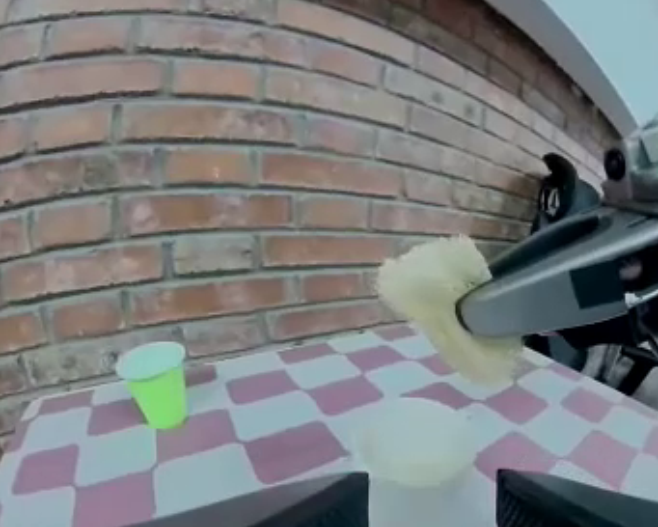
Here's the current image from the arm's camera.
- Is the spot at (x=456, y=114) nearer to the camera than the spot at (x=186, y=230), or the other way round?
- the spot at (x=186, y=230)
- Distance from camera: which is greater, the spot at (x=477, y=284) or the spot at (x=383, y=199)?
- the spot at (x=383, y=199)
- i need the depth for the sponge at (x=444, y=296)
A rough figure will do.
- 14 cm
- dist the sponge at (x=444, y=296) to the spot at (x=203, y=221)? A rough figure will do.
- 38 cm
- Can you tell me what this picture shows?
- A robot gripper holds a pale yellow, spongy-looking object over a table with a pink and white checkered covering, with a green cup on it and a brick wall behind.
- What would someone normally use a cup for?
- Holding drinks
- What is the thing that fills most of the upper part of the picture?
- It is a brick wall.
